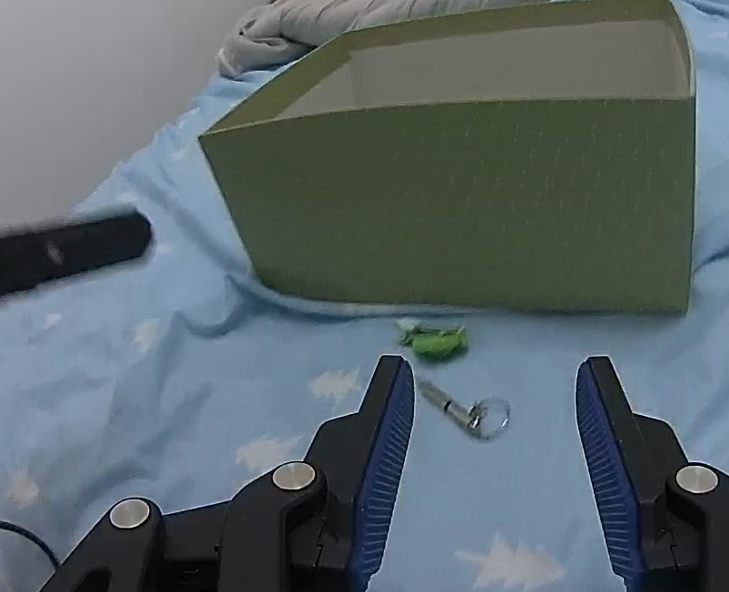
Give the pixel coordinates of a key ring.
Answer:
(470, 415)

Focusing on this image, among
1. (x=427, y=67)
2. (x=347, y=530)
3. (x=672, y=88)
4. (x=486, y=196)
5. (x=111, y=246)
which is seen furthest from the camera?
(x=427, y=67)

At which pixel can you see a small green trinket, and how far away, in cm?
(436, 340), 25.0 cm

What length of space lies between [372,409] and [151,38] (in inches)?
56.61

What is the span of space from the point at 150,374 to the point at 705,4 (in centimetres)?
70.3

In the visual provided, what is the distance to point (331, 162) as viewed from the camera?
0.254 metres

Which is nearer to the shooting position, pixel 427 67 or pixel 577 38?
pixel 577 38

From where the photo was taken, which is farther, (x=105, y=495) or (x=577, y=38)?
(x=577, y=38)

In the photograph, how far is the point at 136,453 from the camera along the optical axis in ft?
0.860

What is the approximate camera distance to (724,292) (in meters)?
0.216

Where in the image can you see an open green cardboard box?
(466,204)

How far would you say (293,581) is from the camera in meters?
0.068

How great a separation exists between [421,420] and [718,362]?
0.125 m

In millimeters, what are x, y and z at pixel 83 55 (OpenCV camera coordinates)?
(-670, -507, 1077)

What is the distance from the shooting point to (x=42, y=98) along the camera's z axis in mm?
998

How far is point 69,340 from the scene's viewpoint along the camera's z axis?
37.8 centimetres

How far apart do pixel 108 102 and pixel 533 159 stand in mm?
1244

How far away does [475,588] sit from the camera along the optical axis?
162 millimetres

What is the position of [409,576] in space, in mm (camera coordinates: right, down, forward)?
(11, 96, 174)

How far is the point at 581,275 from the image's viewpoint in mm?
233
